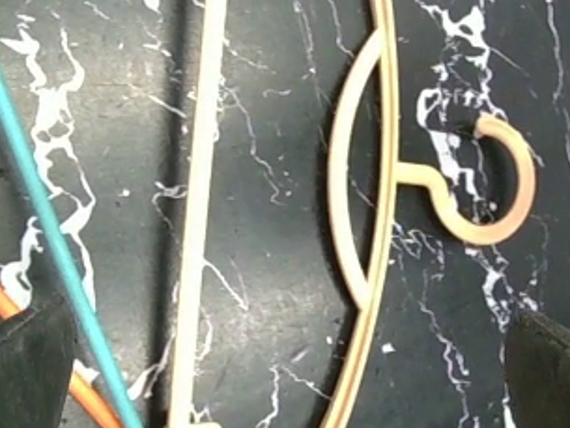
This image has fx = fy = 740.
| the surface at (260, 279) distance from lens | 0.334 metres. |
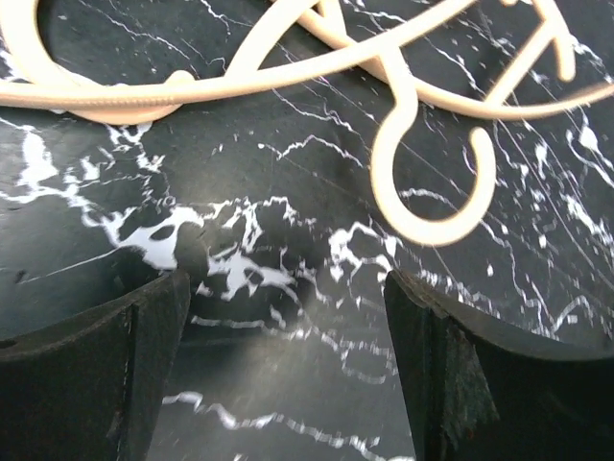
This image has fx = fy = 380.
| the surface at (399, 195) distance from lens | 0.197 metres. |
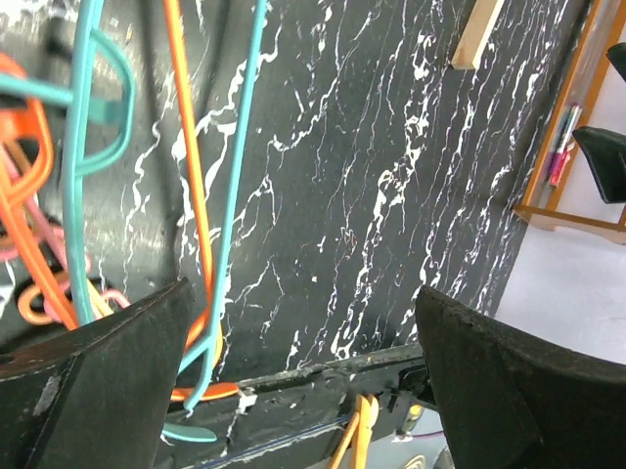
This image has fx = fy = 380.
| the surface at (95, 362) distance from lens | 0.081 metres. |
